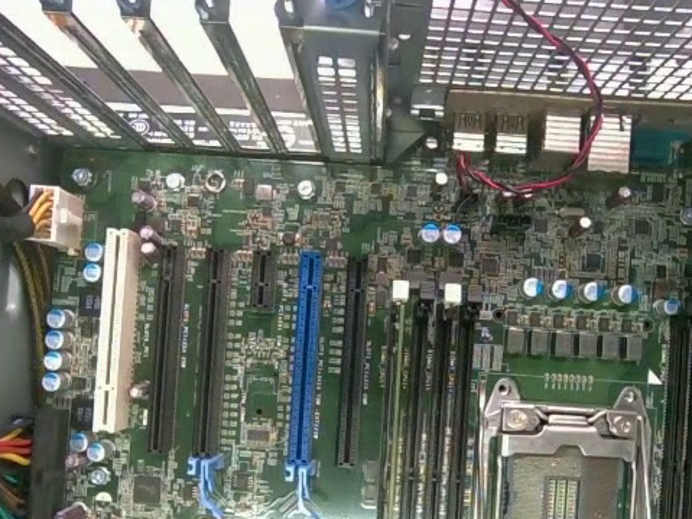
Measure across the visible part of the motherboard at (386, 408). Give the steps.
Actual size ≈ 26.2 cm
Edge pixels: (70, 410), (666, 408)
Size in pixels = sqrt((666 - 70)^2 + (410 - 408)^2) = 596 px
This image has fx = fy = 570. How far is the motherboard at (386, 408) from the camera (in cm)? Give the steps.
Distance from the camera = focal length * actual size / size in pixels = 570 * 26.2 / 596 = 25.1 cm
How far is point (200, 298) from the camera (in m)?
0.251
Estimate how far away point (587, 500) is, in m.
0.247
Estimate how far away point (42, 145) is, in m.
0.246
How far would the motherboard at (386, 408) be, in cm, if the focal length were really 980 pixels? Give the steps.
Distance from the camera = focal length * actual size / size in pixels = 980 * 26.2 / 596 = 43.1 cm
